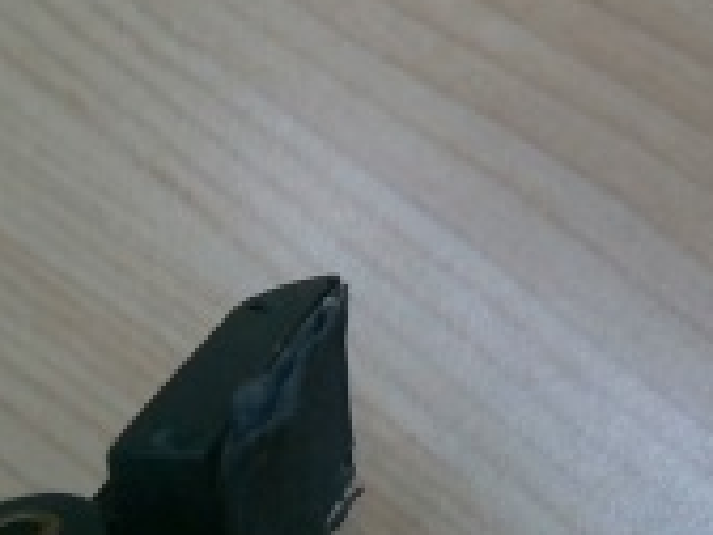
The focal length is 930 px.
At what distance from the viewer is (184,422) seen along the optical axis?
0.071 metres

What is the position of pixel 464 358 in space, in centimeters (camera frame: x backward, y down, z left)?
(-12.1, 1.2, -1.4)

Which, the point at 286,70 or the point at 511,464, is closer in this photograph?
the point at 511,464

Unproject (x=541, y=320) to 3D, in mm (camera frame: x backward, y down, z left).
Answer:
(-121, 7, -25)

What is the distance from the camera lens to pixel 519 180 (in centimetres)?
13.1

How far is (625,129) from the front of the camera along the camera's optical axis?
13.1 centimetres

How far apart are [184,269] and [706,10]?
0.088m

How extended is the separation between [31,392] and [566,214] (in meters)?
0.075

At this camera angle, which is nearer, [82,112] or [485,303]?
[485,303]

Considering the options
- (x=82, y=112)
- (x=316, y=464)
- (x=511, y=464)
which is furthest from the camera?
(x=82, y=112)

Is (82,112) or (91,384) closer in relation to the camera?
(91,384)

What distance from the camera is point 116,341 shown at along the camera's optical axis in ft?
0.438

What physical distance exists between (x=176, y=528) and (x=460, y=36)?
9.9cm

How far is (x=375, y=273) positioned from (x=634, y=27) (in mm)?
57

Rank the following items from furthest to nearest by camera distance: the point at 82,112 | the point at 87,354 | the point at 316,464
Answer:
the point at 82,112, the point at 87,354, the point at 316,464

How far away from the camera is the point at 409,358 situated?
0.123 metres

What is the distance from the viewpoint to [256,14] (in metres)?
0.157

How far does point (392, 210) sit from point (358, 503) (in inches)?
1.65

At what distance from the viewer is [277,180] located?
140mm

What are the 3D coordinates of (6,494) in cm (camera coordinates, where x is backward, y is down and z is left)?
(-12.7, 2.9, 4.3)

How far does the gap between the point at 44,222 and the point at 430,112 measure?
0.191 feet

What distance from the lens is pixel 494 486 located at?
0.368 feet

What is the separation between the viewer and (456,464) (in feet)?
0.375
